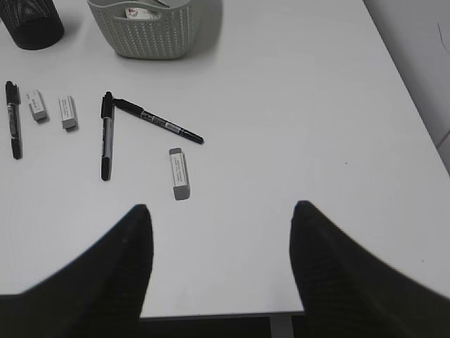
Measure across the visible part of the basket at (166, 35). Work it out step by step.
Real size ~ 13.5 cm
Opposite edges: (100, 29), (197, 29)
Size in the image = 197 - 100 = 97 px
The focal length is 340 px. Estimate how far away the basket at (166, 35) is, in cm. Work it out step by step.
Distance from the camera = focal length * real size / size in the image = 340 * 13.5 / 97 = 47.3 cm
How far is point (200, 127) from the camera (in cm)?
44.4
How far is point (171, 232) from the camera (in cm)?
36.0
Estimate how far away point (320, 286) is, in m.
0.093
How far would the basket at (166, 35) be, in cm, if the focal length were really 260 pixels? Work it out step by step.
Distance from the camera = focal length * real size / size in the image = 260 * 13.5 / 97 = 36.2 cm
